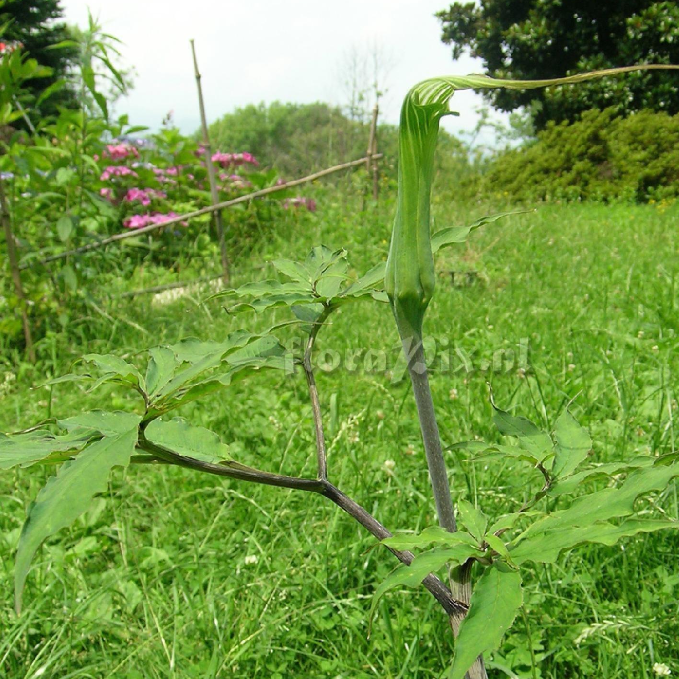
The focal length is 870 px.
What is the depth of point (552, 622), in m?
1.23
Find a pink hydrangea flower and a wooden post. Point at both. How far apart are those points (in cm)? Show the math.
Pink hydrangea flower: at (151, 219), depth ≈ 286.5 cm
Wooden post: at (211, 172), depth ≈ 271.6 cm
Offset across the image ≈ 26.1 cm
Depth offset = 286.5 - 271.6 = 14.9 cm
Distance = sqrt(offset across the image^2 + depth offset^2) = sqrt(26.1^2 + 14.9^2) = 30.1 cm
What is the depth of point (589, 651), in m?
1.22
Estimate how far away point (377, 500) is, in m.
1.43
